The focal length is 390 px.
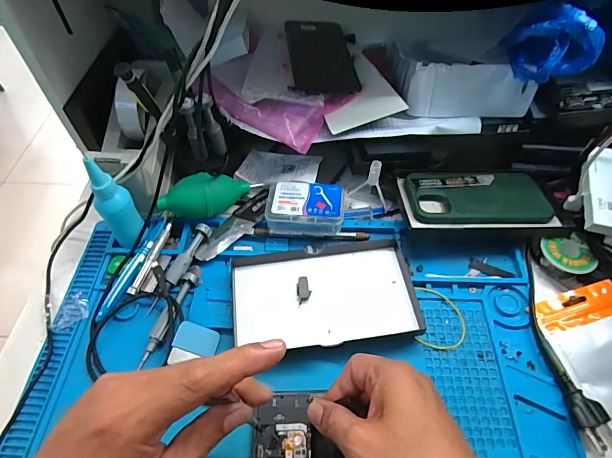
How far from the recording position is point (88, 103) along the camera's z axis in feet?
1.460

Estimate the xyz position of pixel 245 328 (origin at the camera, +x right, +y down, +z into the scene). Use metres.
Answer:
(-0.058, 0.094, 0.373)

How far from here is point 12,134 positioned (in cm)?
177.5

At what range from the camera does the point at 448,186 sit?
1.457ft

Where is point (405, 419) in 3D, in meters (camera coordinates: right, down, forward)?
(0.061, 0.118, 0.246)

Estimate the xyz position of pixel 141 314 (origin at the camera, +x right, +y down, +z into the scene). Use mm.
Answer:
(-165, 86, 395)

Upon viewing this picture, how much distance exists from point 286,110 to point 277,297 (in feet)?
0.671

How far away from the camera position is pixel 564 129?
0.431 meters

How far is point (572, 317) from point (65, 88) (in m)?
0.573

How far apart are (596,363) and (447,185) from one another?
0.709 ft

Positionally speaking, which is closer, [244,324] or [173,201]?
[244,324]

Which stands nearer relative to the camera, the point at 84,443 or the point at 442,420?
the point at 84,443

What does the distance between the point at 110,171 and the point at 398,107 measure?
0.308 meters

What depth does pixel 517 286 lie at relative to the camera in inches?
16.15

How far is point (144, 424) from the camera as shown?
0.209m

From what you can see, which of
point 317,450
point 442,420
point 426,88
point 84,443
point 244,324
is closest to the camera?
point 84,443

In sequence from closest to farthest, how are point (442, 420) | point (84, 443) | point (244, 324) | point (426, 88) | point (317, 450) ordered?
point (84, 443), point (442, 420), point (317, 450), point (244, 324), point (426, 88)

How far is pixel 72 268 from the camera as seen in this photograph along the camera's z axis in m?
0.431

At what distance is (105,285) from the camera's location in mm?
412

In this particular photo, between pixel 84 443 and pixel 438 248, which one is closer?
pixel 84 443

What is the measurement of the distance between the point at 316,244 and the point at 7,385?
328 millimetres

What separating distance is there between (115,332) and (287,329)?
170 millimetres

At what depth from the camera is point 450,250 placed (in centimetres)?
43.6
